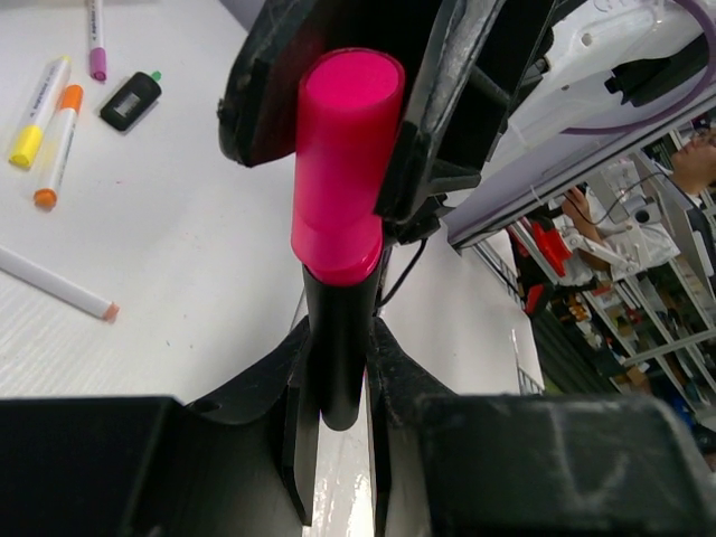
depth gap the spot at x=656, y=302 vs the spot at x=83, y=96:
3.88 m
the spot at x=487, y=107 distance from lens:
0.11 m
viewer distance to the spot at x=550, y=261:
1.44 m
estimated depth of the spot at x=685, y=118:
0.66 m
